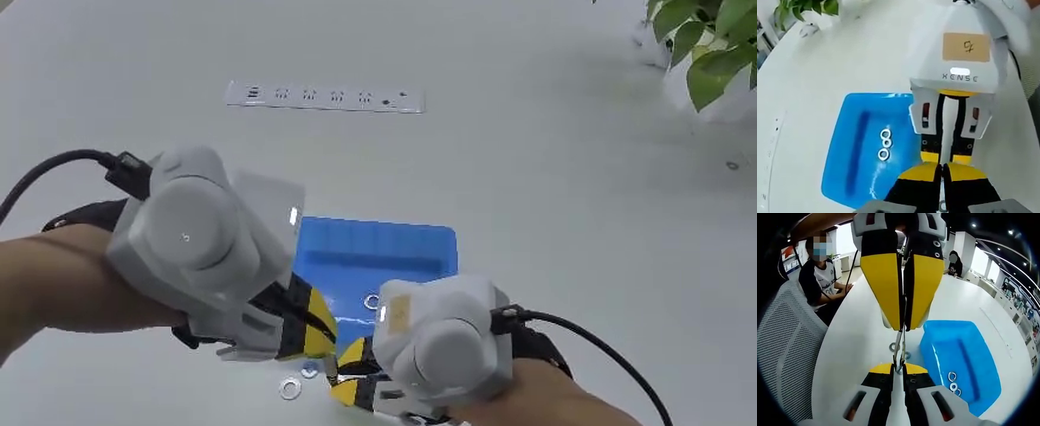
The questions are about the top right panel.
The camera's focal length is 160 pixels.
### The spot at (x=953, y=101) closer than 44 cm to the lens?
yes

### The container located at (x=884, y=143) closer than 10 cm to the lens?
no

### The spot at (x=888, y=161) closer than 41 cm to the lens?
yes

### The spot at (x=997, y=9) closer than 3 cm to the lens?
no

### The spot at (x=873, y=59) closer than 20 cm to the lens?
no

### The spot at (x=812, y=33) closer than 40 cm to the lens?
no

